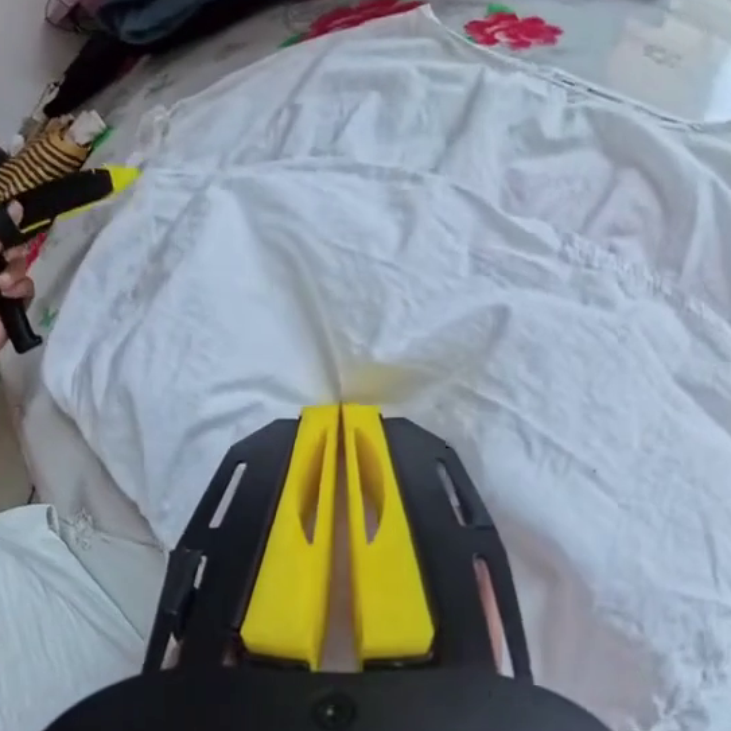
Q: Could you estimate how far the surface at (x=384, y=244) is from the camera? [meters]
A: Roughly 0.17 m from the viewpoint.
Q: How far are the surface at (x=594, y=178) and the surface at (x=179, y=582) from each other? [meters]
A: About 0.23 m apart.
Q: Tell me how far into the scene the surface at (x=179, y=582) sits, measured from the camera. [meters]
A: It's about 0.06 m away.
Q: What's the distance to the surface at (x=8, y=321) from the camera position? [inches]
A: Somewhere near 8 in.
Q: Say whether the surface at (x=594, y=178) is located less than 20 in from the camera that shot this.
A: Yes
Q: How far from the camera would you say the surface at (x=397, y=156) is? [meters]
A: The camera is 0.20 m from the surface at (x=397, y=156).
